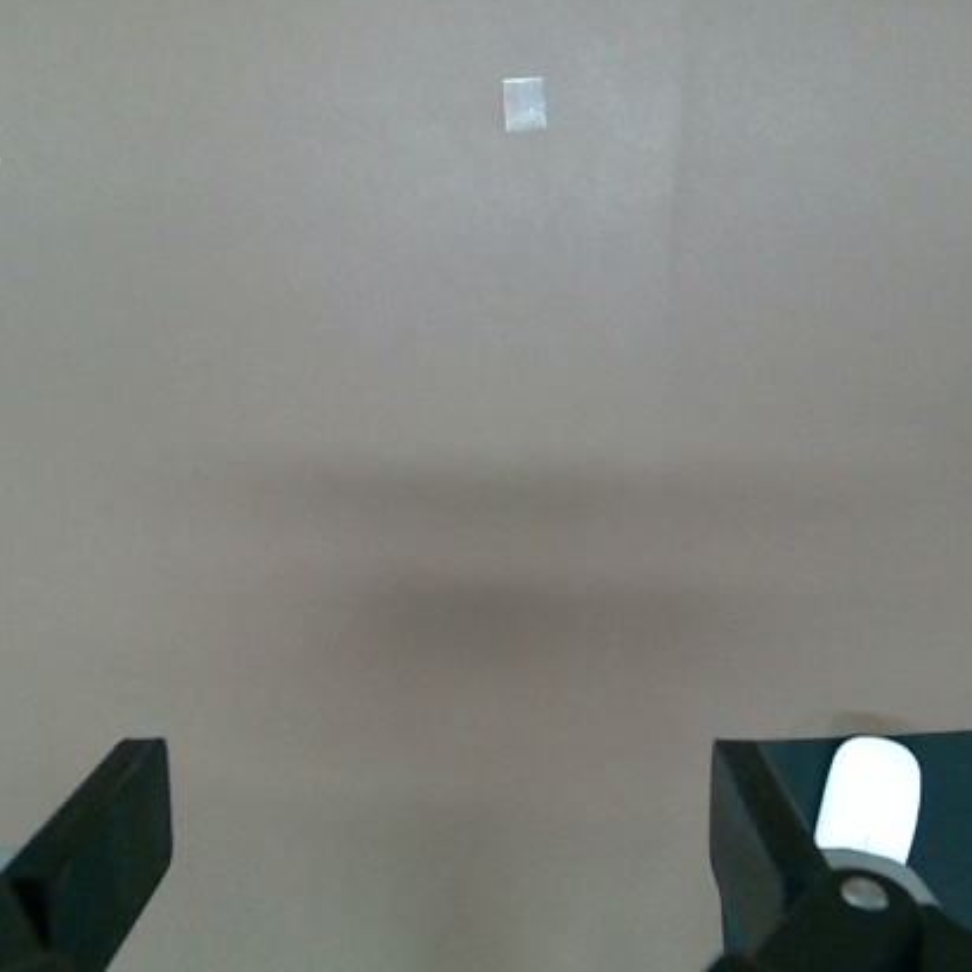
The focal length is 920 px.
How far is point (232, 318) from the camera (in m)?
0.568
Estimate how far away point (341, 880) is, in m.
0.623
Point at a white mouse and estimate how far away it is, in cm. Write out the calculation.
Location: (873, 793)
Edge pixels: (861, 851), (883, 739)
Span in the image = √((883 − 861)² + (851 − 739)²) = 114 px
Actual span ≈ 7.4 cm
Depth = focal length × actual span ÷ span in the image = 920 × 7.4 ÷ 114 = 59.7 cm
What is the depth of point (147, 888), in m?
0.141
